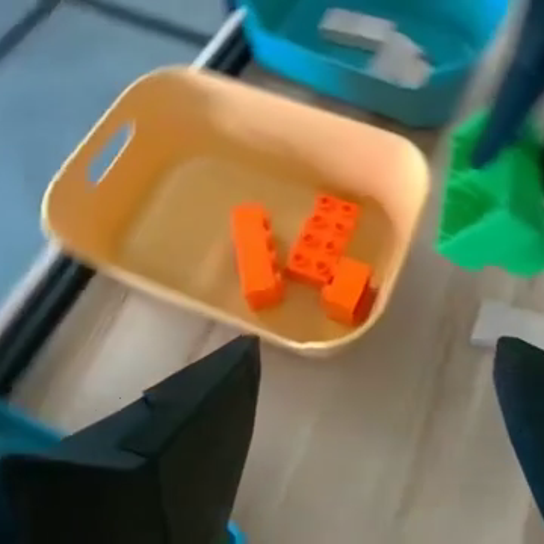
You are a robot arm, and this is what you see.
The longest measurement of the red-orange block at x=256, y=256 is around 7.2 cm.
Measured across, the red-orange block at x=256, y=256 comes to 2.6 cm.
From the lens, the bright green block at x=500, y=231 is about 18.6 cm away.
